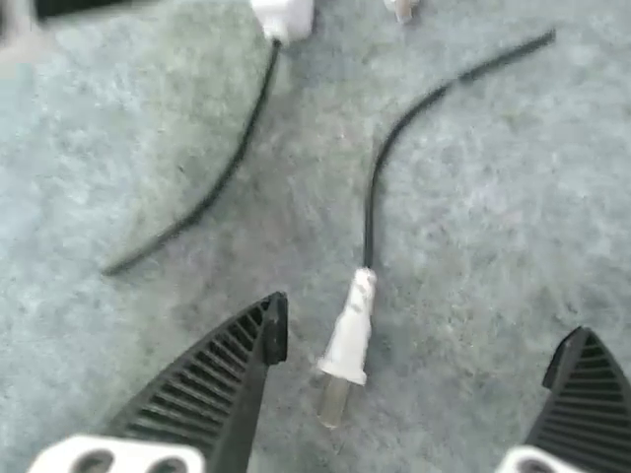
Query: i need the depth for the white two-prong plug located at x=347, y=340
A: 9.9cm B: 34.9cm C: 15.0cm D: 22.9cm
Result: C: 15.0cm
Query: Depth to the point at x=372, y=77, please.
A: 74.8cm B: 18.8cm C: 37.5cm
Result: B: 18.8cm
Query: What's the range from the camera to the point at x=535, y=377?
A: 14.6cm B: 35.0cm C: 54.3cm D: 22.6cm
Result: A: 14.6cm
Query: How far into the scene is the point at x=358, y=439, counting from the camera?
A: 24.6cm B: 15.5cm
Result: B: 15.5cm
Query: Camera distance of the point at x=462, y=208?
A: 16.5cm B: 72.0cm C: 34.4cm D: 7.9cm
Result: A: 16.5cm
